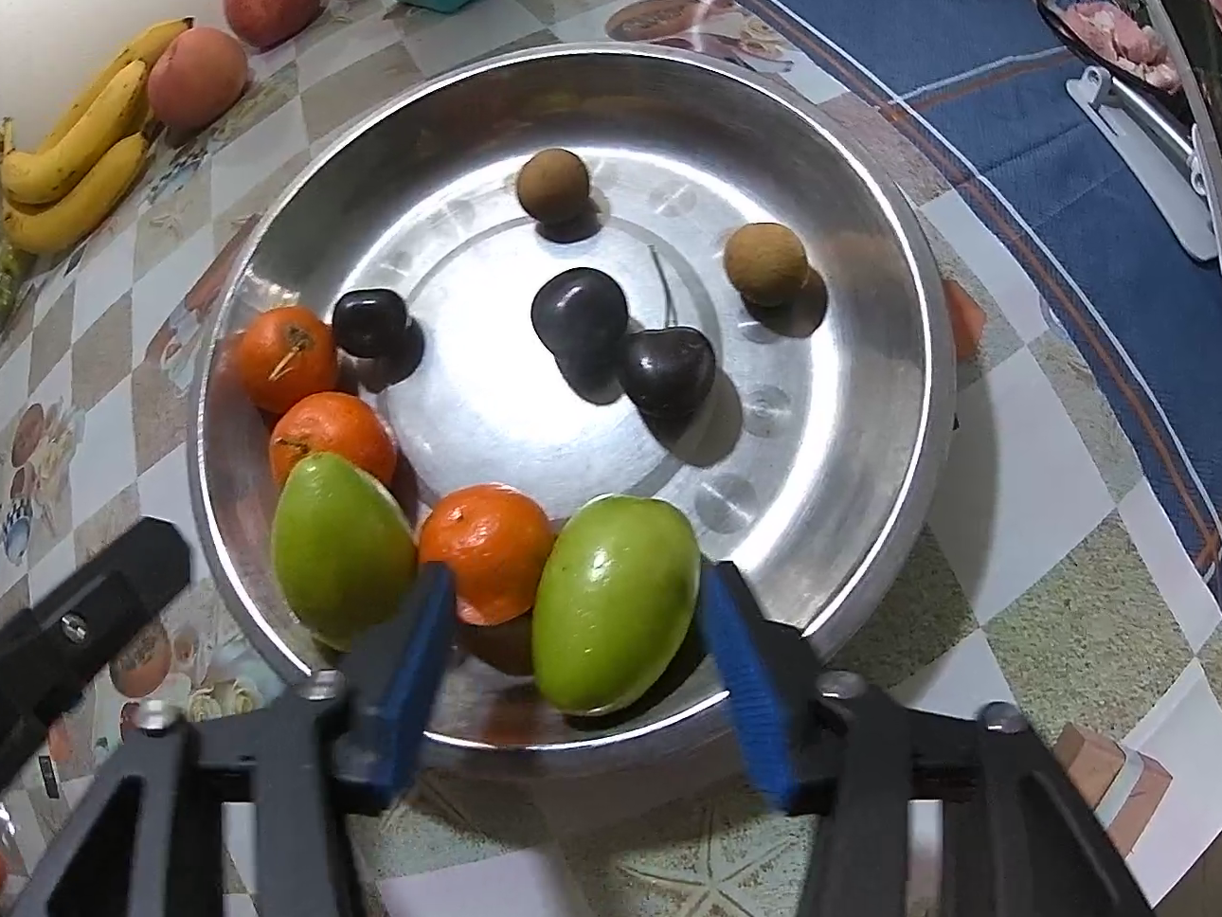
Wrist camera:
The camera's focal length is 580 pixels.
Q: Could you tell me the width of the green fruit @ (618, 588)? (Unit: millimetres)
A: 35 mm
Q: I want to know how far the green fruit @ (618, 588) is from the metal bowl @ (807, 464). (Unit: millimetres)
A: 68 mm
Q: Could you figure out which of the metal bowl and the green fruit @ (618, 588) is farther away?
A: the metal bowl
